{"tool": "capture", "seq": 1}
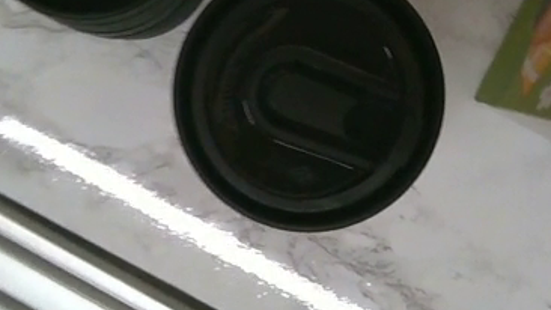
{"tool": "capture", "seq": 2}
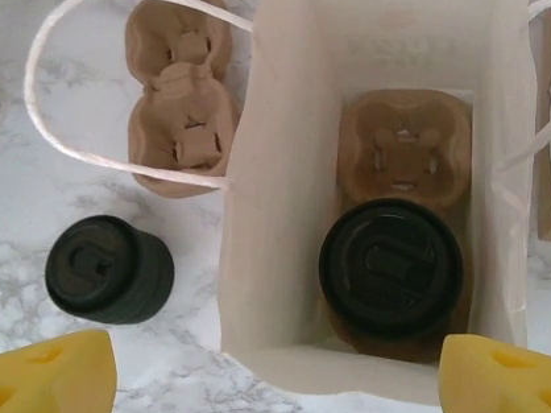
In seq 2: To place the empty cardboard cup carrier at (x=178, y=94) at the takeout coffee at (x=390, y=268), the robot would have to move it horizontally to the right in the image.
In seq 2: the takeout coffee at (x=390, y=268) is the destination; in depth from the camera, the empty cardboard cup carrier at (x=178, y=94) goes closer
